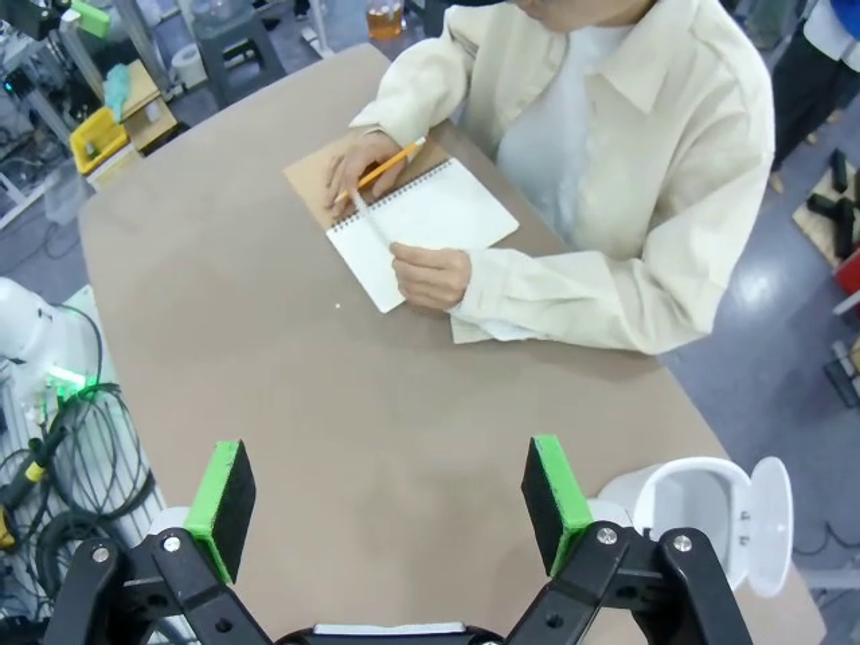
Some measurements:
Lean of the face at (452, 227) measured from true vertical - 90 degrees
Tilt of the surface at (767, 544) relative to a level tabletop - 68 degrees
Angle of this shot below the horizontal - 68 degrees
